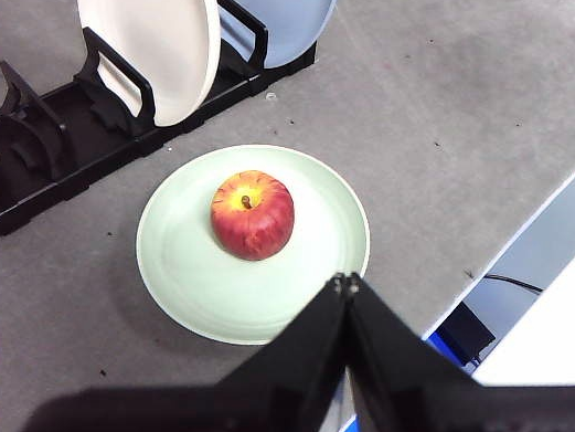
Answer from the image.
object width the apple (millimetres) = 70
depth reading for the rack at (54, 143) (millimetres) = 472
